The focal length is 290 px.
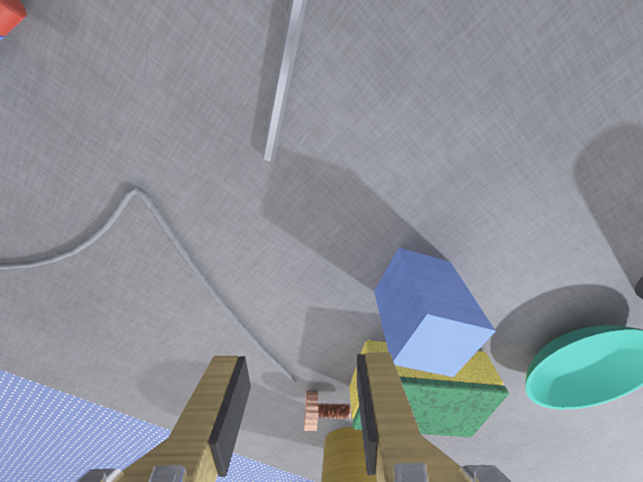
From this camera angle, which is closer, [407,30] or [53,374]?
[407,30]

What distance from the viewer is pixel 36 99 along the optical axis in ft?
0.436

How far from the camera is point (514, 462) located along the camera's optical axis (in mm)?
336

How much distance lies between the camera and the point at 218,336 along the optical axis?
0.716 feet

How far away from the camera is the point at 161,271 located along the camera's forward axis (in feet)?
0.608

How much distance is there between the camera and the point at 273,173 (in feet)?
0.499

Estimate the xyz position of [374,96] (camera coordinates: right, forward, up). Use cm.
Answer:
(2.4, 13.4, 6.6)

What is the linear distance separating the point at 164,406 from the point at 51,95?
0.256 metres

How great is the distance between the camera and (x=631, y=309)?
0.682 ft

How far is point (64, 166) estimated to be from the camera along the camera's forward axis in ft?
0.489

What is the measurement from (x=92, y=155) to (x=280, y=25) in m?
0.111

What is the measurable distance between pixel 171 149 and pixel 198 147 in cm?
1.4

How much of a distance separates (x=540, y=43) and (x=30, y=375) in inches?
15.80

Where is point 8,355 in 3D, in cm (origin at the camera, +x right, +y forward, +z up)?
(-24.3, 22.7, -8.9)

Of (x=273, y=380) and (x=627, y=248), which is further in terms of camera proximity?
(x=273, y=380)

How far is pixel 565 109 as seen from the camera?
0.451 ft

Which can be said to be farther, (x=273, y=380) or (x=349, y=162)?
(x=273, y=380)

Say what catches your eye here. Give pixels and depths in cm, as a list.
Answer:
- bowl [587, 368]: 23.7 cm
- block [429, 314]: 13.1 cm
- bolt [322, 411]: 24.2 cm
- sponge [444, 395]: 20.0 cm
